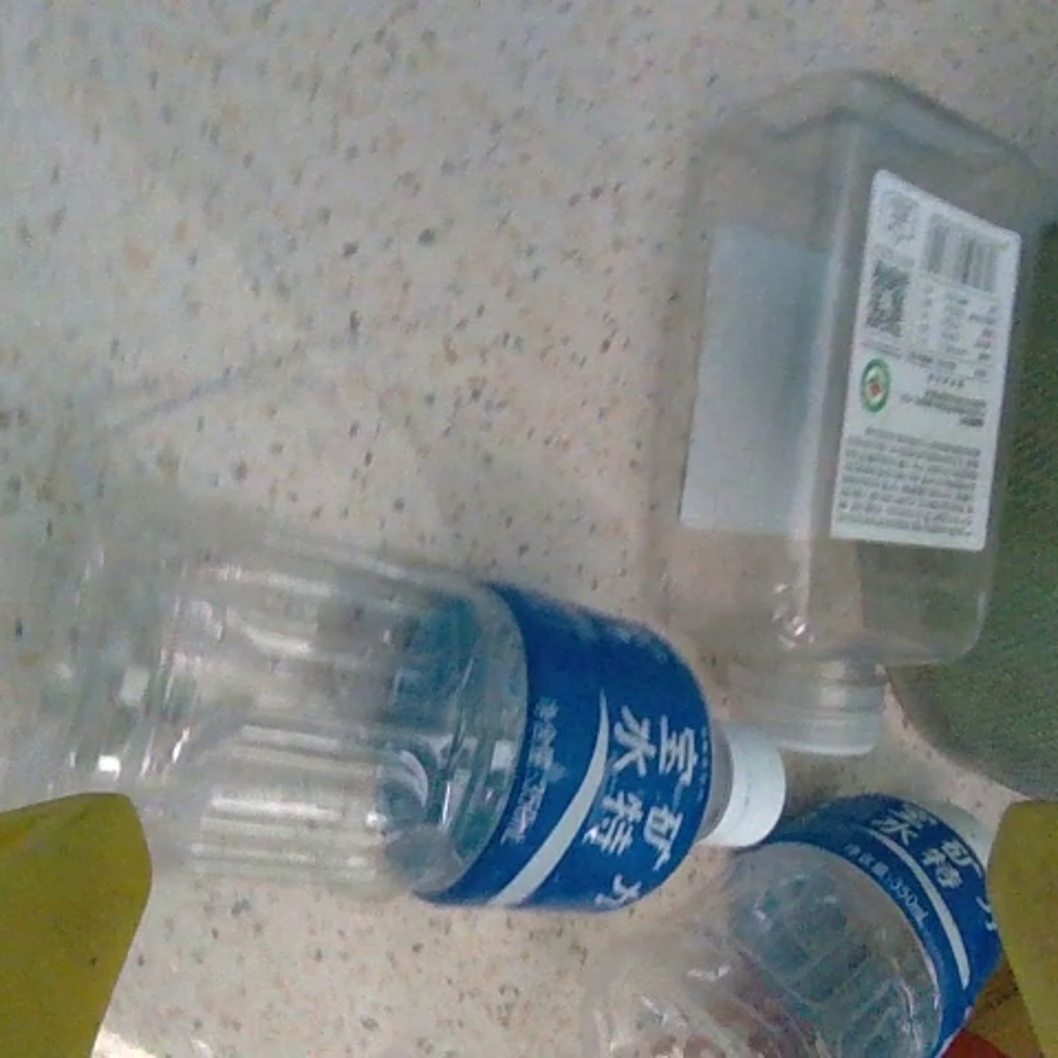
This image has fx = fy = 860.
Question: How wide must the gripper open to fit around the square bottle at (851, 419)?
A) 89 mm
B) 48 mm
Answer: A

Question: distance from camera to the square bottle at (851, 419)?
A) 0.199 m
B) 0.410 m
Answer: A

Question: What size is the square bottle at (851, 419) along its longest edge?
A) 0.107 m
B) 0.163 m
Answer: B

